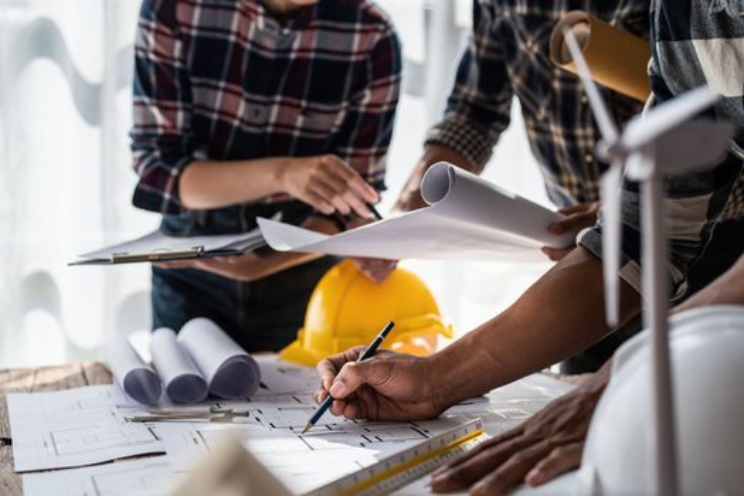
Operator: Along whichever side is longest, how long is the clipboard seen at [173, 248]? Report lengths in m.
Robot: Roughly 0.267 metres
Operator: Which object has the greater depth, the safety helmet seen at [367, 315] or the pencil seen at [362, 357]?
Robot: The safety helmet
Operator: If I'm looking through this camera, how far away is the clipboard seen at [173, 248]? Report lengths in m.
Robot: Roughly 2.262 metres
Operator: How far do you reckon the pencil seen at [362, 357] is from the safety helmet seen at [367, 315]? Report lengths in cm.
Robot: Roughly 31.2 centimetres
